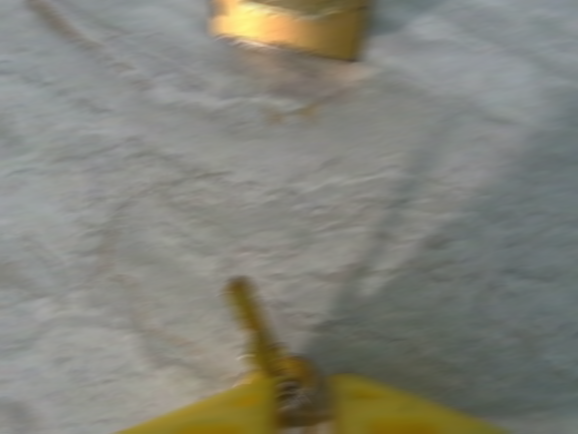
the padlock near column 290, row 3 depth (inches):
3.0
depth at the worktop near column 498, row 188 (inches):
3.4
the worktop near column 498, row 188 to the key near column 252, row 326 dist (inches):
2.3
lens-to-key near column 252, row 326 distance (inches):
3.8
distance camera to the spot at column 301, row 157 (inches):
3.6
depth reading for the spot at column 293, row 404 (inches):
3.7
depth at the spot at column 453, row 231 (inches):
3.4
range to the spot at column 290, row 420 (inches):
3.7
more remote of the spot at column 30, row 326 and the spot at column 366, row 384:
spot at column 30, row 326
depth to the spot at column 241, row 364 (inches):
3.8
